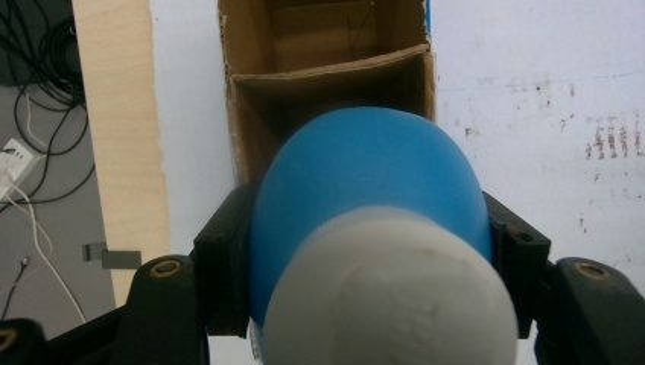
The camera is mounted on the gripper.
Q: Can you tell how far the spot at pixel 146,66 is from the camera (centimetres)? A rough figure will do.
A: 34
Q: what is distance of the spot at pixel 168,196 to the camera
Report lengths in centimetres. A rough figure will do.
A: 35
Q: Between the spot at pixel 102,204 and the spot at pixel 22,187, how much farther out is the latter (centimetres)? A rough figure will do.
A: 70
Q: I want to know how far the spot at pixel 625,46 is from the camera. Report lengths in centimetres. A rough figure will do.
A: 30
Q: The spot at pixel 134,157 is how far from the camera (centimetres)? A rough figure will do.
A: 35
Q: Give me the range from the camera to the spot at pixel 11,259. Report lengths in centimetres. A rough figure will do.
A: 110
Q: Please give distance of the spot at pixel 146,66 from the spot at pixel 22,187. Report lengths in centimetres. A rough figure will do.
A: 108
